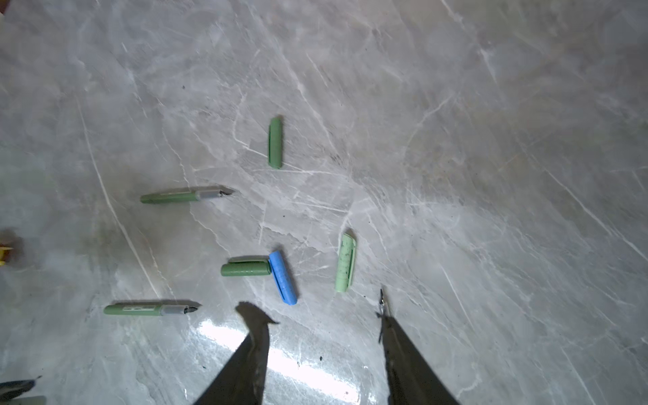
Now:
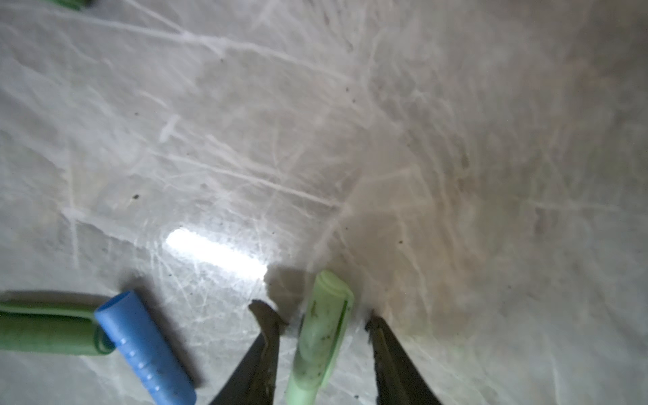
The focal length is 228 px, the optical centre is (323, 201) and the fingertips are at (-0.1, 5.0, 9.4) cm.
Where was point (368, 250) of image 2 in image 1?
[358, 226]
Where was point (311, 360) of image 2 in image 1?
[342, 264]
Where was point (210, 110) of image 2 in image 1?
[308, 188]
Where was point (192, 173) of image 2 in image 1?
[302, 206]
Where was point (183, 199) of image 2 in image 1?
[298, 215]
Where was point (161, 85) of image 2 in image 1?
[295, 183]
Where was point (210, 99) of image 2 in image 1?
[308, 185]
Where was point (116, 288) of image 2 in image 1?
[271, 251]
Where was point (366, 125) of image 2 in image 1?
[352, 187]
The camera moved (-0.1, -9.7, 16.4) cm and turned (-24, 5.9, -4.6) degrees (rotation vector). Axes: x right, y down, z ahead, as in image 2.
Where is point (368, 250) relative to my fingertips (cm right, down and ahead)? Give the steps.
Match in image 1: (358, 226)
Lens distortion: small
With the camera's turn undone = (358, 226) rotated by (24, -5.9, 4.6) degrees = (337, 130)
Disparity in y = 130 − 250 = -120 px
Pixels from centre = 130 − 201 = -71 px
Depth = (focal length × move down − pixels from centre × move ahead) ÷ disparity = (228 × (-9.7) − (-71) × 16.4) ÷ (-120) = (-2211.6 − (-1164.4)) ÷ (-120) = -1047.2 ÷ (-120) = 8.7 cm
Right of the camera = (x − centre x) × depth ÷ focal length = (368 − 323) × 8.7 ÷ 228 = 1.7 cm
Down from the camera = (y − centre y) × depth ÷ focal length = (250 − 201) × 8.7 ÷ 228 = 1.9 cm
Offset = (right, down, depth) − fingertips = (1.7, 1.9, 8.7) − (-0.1, 5.0, 9.4) = (1.8, -3.1, -0.7) cm
If I closed now, would that point be between the fingertips? no
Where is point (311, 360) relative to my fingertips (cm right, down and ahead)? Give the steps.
Match in image 1: (342, 264)
Lens distortion: small
With the camera's turn undone = (342, 264) rotated by (24, -5.9, 4.6) degrees = (317, 167)
Disparity in y = 167 − 360 = -193 px
Pixels from centre = 167 − 201 = -34 px
Depth = (focal length × move down − pixels from centre × move ahead) ÷ disparity = (228 × (-9.7) − (-34) × 16.4) ÷ (-193) = (-2211.6 − (-557.6)) ÷ (-193) = -1654 ÷ (-193) = 8.6 cm
Right of the camera ≈ -0.5 cm
Down from the camera ≈ 5.6 cm
Offset = (right, down, depth) − fingertips = (-0.5, 5.6, 8.6) − (-0.1, 5.0, 9.4) = (-0.4, 0.6, -0.8) cm
If I closed now, would that point be between the fingertips? yes
